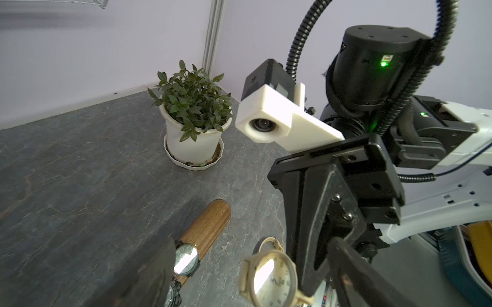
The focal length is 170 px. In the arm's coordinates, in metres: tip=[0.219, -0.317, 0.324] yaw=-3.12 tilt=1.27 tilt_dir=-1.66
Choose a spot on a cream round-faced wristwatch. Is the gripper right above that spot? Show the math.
Cream round-faced wristwatch: pixel (270, 278)
Where the gripper would land: below the picture
Gap right in the picture: about 0.014 m
Gap up in the picture: about -0.011 m (measured parallel to the ground, though from here the point appears above the landing spot)
Picture right, in the arm's axes = (cos(yaw), sin(yaw)) = (cos(-3.12), sin(-3.12)) = (-1.000, -0.022)
Picture up, in the arm's axes = (-sin(yaw), cos(yaw)) = (0.022, -1.000)
Move = gap right * picture right + gap up * picture up = 0.014 * (-1.000, -0.022) + (-0.011) * (0.022, -1.000) = (-0.014, 0.011) m
Target = tip + move = (0.219, -0.317) + (-0.014, 0.011) = (0.205, -0.306) m
Distance to move = sqrt((-0.014)^2 + 0.011^2) = 0.018 m
Lined up (within 0.02 m)? 0.018 < 0.02, so yes
